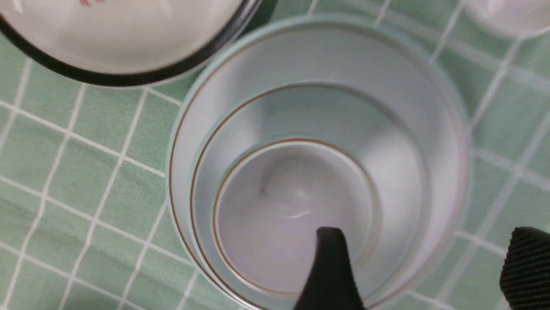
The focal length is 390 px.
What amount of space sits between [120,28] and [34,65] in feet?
0.215

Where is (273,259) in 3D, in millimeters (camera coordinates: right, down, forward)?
(-2, 62, 241)

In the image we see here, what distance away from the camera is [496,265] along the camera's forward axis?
10.9 cm

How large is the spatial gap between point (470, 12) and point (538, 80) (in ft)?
0.180

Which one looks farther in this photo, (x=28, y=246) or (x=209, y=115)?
(x=28, y=246)

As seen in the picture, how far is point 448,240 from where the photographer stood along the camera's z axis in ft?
0.749

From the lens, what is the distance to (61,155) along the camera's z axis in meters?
0.250

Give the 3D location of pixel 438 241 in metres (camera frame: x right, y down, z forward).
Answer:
(0.095, 0.048, 0.228)

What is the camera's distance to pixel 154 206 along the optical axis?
25.2 cm

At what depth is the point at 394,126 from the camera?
0.727 feet

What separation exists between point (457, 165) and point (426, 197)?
0.025 meters

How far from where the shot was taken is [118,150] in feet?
0.811

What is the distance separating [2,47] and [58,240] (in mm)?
127

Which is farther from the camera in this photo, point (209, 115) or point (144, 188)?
point (144, 188)

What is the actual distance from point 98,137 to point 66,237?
73mm

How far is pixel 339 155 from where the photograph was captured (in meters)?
0.229

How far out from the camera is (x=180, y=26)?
0.706 feet

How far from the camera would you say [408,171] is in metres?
0.227

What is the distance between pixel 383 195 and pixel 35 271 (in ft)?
0.780

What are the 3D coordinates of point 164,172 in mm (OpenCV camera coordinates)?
(-71, 8, 247)

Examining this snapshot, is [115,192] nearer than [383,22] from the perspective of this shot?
No
